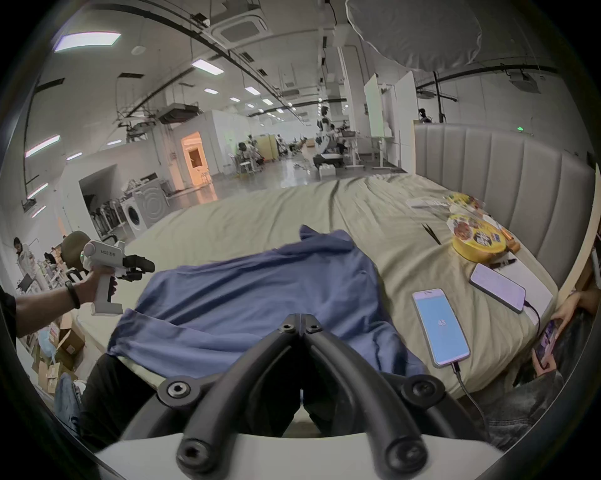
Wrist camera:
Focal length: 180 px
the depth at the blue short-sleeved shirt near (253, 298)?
It's roughly 351 mm from the lens.
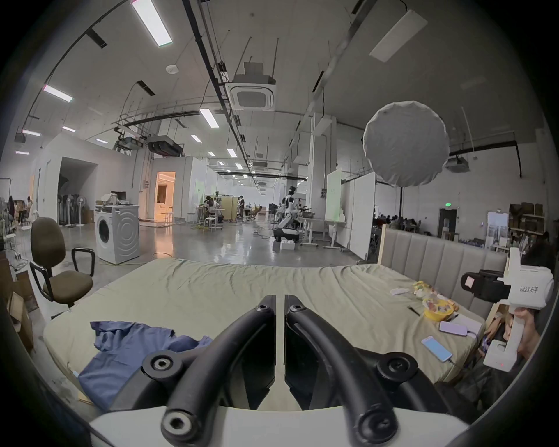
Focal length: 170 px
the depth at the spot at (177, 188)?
It's roughly 6426 mm from the lens.
